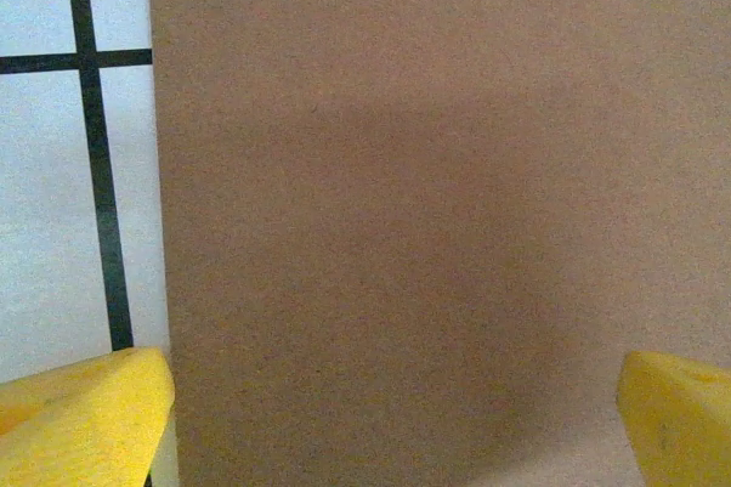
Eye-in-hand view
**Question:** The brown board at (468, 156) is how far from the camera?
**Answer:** 12.1 centimetres.

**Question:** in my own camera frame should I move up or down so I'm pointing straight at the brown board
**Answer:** Up.

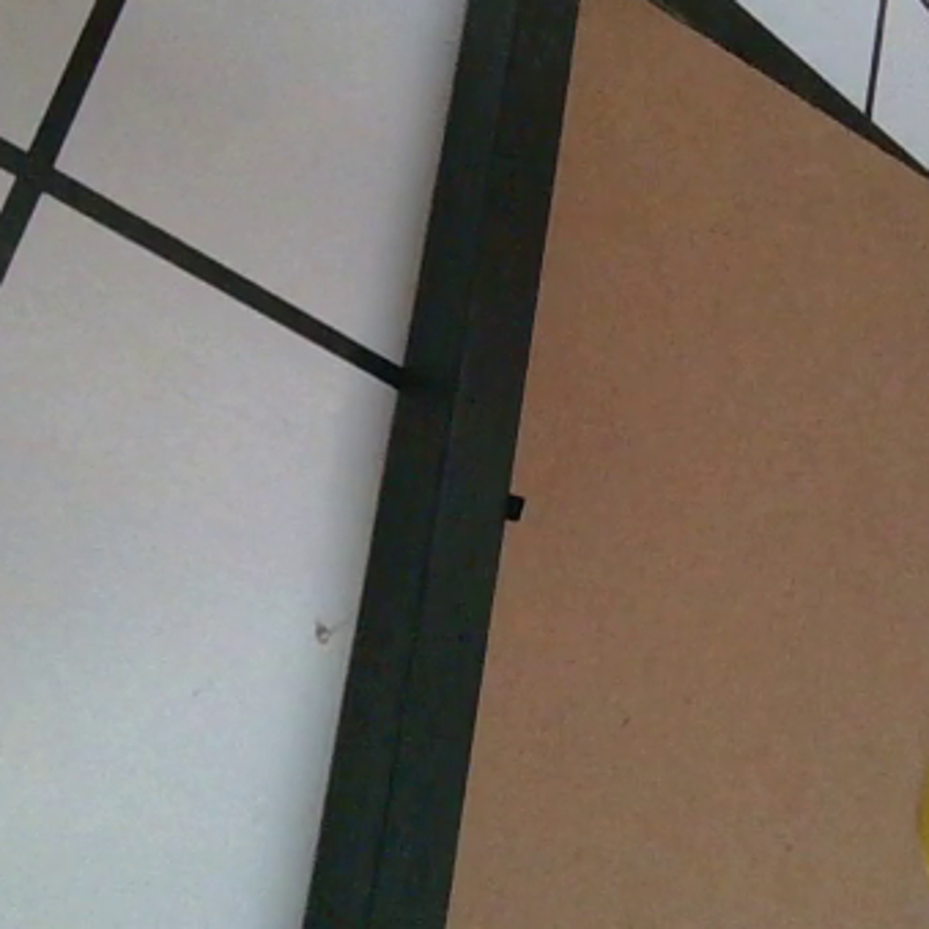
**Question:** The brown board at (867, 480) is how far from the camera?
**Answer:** 24.3 centimetres.

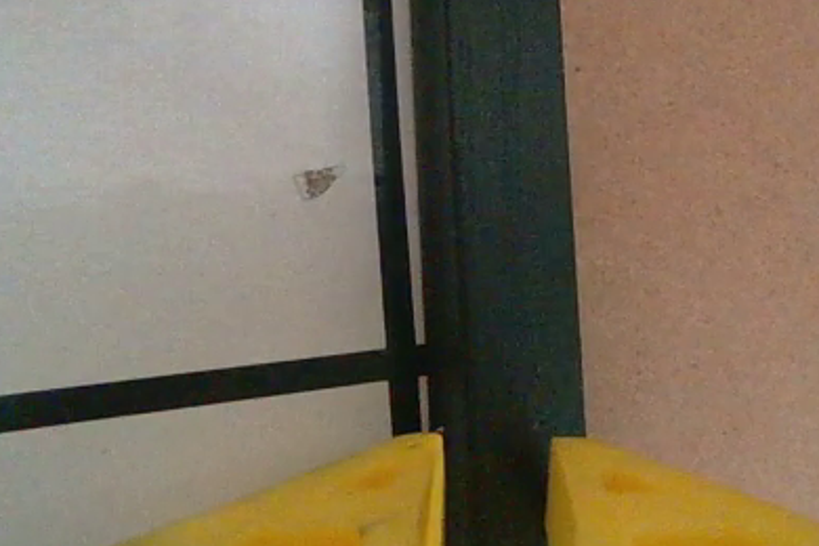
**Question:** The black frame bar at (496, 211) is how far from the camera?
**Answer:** 10.4 centimetres.

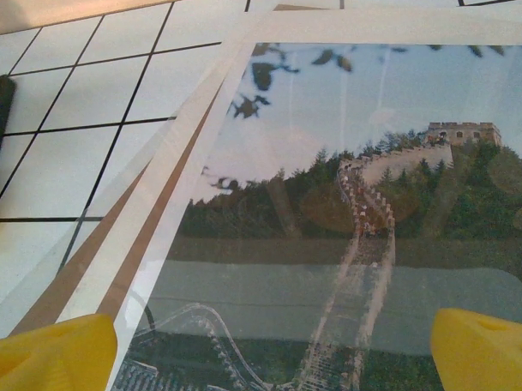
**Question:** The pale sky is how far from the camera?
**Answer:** 25.9 centimetres.

